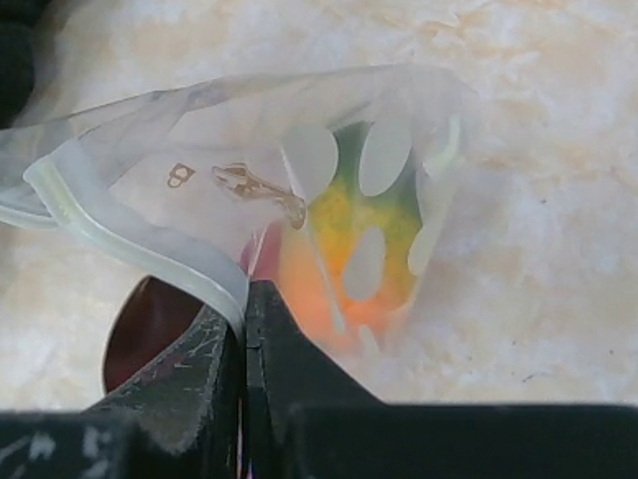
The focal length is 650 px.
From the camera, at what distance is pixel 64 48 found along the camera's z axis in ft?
1.610

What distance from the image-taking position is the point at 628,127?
41.9 cm

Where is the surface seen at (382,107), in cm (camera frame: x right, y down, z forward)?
(4.3, -9.1, 44.5)

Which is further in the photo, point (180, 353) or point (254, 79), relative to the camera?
point (254, 79)

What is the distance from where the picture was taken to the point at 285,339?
4.06 inches

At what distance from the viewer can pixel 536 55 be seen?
0.435 meters

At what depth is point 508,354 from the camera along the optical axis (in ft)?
1.340

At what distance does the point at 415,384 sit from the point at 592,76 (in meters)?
0.230

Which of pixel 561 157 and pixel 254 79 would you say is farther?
pixel 254 79

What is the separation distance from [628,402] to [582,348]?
0.125ft

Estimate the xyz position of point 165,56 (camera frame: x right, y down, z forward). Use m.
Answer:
(-0.117, -0.139, 0.476)

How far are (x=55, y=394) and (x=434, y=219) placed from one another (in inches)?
11.37

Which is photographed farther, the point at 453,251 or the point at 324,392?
the point at 453,251

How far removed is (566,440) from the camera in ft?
0.116

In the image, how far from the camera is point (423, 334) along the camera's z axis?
0.417m

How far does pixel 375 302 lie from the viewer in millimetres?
418

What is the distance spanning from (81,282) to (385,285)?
0.713ft
